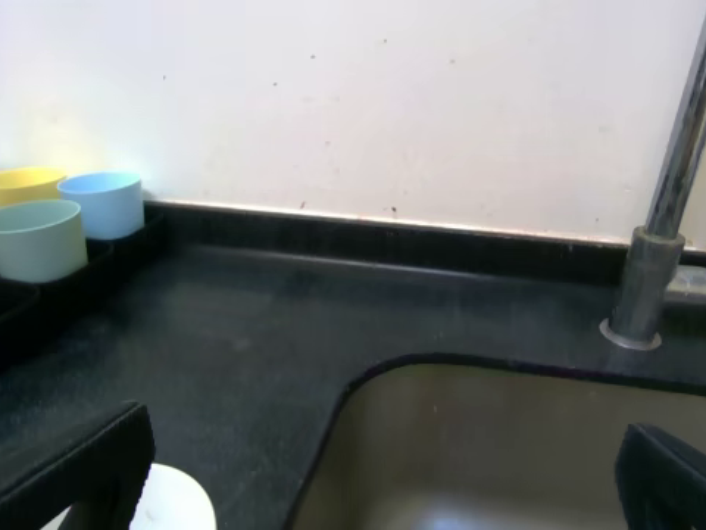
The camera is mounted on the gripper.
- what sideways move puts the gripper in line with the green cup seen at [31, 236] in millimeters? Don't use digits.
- left two hundred ninety-one millimetres
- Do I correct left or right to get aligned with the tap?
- right
